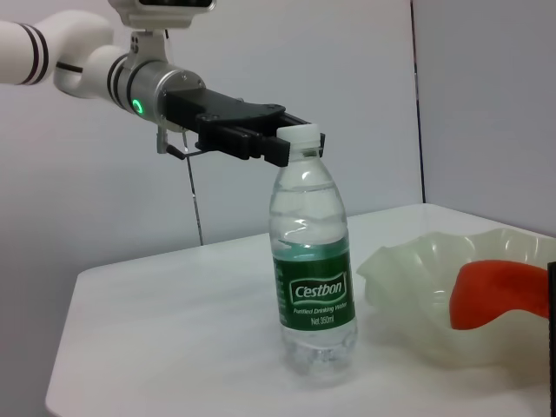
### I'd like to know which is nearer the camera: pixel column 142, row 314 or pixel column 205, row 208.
Pixel column 142, row 314

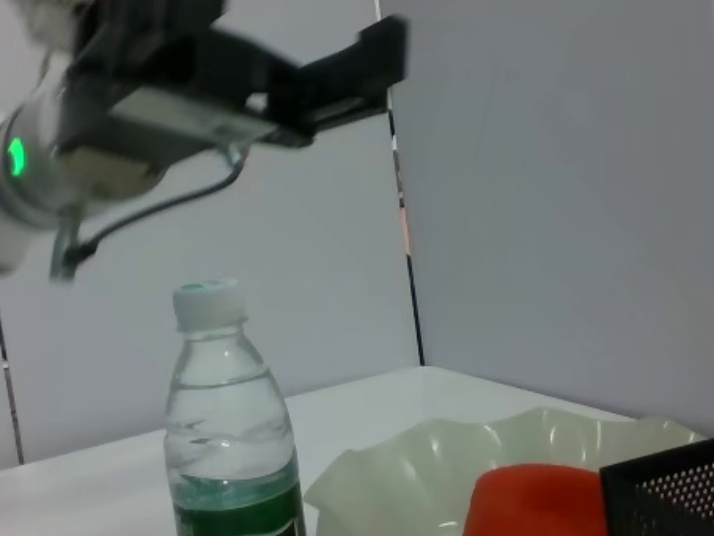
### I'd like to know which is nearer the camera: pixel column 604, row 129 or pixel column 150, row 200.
Pixel column 604, row 129

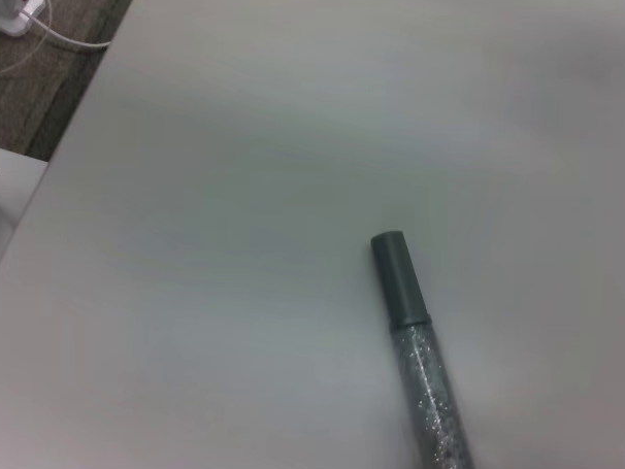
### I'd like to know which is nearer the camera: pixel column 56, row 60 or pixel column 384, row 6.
Pixel column 384, row 6

